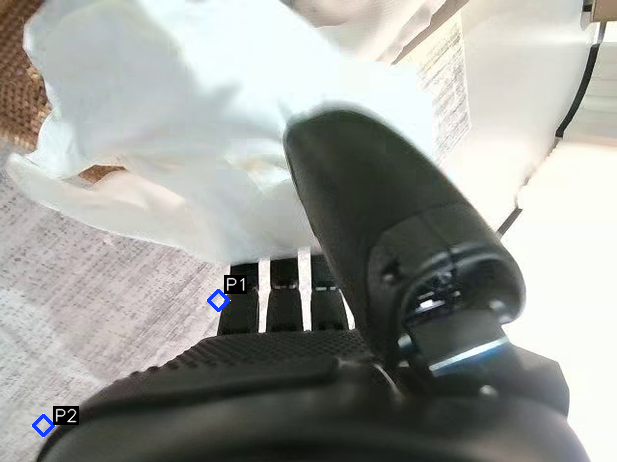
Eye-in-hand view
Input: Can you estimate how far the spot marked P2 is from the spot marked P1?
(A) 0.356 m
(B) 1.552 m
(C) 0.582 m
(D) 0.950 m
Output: (C) 0.582 m
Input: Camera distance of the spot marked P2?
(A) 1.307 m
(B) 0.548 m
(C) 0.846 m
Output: (C) 0.846 m
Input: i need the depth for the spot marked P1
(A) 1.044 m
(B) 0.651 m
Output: (A) 1.044 m
